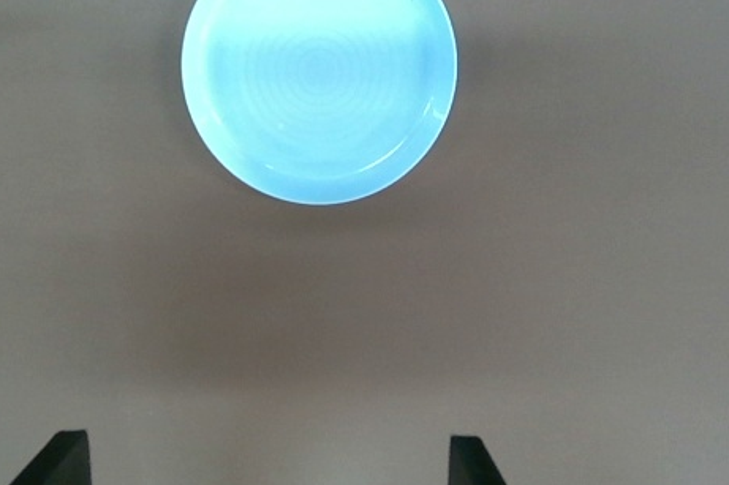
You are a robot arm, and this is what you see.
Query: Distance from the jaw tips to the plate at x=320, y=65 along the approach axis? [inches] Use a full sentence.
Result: Along the gripper's pointing direction, the plate at x=320, y=65 lies ahead of the fingertips by 11.1in.
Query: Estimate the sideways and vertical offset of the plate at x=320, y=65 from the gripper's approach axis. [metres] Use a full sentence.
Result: To line the gripper up with the plate at x=320, y=65 in its own frame, it should move 0.017m right and 0.142m up.
